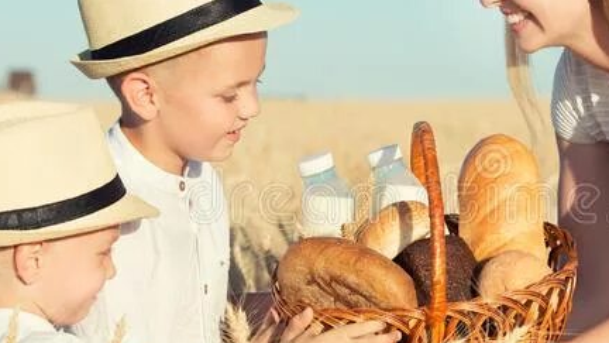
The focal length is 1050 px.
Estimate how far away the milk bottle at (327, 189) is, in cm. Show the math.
Edges: (326, 152), (327, 236)
Actual size: about 20.8 cm
Apparent size = sqrt((327 - 326)^2 + (236 - 152)^2) = 84 px
Distance = focal length * actual size / apparent size = 1050 * 20.8 / 84 = 260.0 cm
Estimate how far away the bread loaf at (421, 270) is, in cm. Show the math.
Edges: (394, 261), (476, 261)
Actual size: about 17.6 cm
Apparent size = 476 - 394 = 82 px
Distance = focal length * actual size / apparent size = 1050 * 17.6 / 82 = 225.4 cm
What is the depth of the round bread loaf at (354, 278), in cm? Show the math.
Edges: (275, 278), (412, 280)
Actual size: about 27.3 cm
Apparent size = sqrt((412 - 275)^2 + (280 - 278)^2) = 137 px
Distance = focal length * actual size / apparent size = 1050 * 27.3 / 137 = 209.2 cm
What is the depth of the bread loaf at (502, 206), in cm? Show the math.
Edges: (494, 133), (494, 256)
Actual size: about 28.5 cm
Apparent size = 256 - 133 = 123 px
Distance = focal length * actual size / apparent size = 1050 * 28.5 / 123 = 243.3 cm
